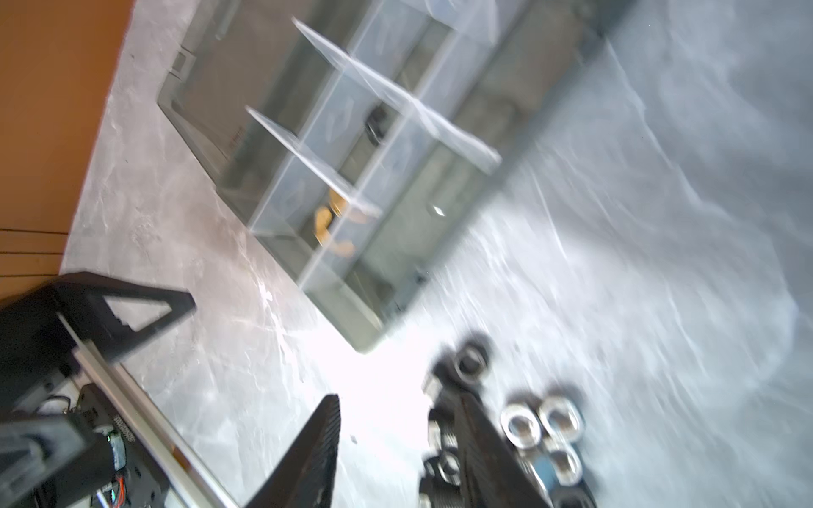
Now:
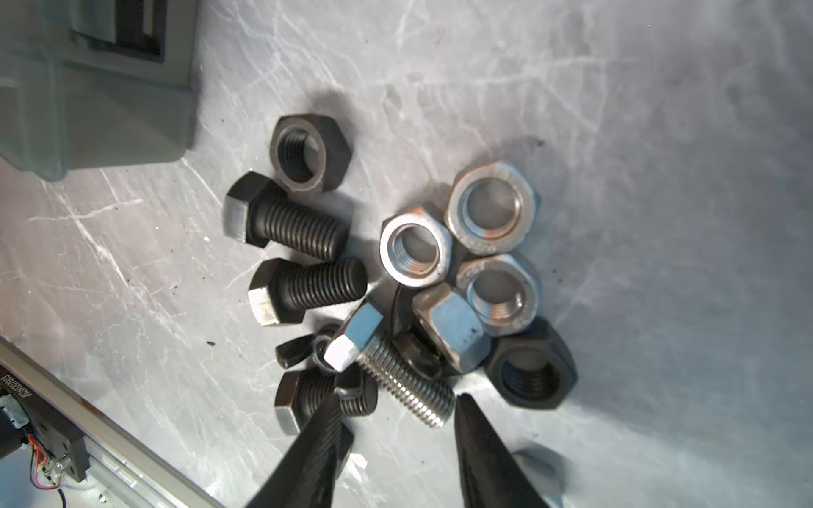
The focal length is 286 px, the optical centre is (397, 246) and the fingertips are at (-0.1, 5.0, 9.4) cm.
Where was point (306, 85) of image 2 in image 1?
[472, 326]
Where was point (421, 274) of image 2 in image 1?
[524, 442]
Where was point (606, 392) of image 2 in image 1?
out of view
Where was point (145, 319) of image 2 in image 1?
[303, 410]
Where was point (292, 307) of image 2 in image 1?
[447, 440]
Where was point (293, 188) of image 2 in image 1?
[461, 378]
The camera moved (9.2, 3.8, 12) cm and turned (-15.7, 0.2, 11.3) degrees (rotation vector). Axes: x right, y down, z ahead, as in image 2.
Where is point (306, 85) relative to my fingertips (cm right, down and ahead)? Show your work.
Same point in image 1: (472, 326)
Lens distortion: small
Without the rotation = (472, 326) rotated by (15.7, -0.2, -11.3) degrees = (475, 231)
Parallax in x = 475 - 306 = 169 px
Pixels from centre = 475 - 397 = 78 px
Depth = (focal length * move right - pixels from centre * move ahead) / parallax = (286 * 9.2 - 78 * 12) / 169 = (2631.2 - 936) / 169 = 1695.2 / 169 = 10.0 cm
Right of the camera ≈ -3.2 cm
Down from the camera ≈ -5.3 cm
From the fingertips = (right, down, depth) - fingertips = (-3.2, -5.3, 10.0) - (-0.1, 5.0, 9.4) = (-3.1, -10.3, 0.6) cm
Would the fingertips close on that exact spot? no
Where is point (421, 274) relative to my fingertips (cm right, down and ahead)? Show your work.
Same point in image 1: (524, 442)
Lens distortion: small
Without the rotation = (524, 442) rotated by (15.7, -0.2, -11.3) degrees = (532, 319)
Parallax in x = 532 - 421 = 111 px
Pixels from centre = 532 - 397 = 135 px
Depth = (focal length * move right - pixels from centre * move ahead) / parallax = (286 * 9.2 - 135 * 12) / 111 = (2631.2 - 1620) / 111 = 1011.2 / 111 = 9.1 cm
Right of the camera = (x - centre x) * depth / focal length = (421 - 397) * 9.1 / 286 = 0.8 cm
Down from the camera = (y - centre y) * depth / focal length = (274 - 246) * 9.1 / 286 = 0.9 cm
From the fingertips = (right, down, depth) - fingertips = (0.8, 0.9, 9.1) - (-0.1, 5.0, 9.4) = (0.9, -4.1, -0.3) cm
Would the fingertips close on that exact spot? no
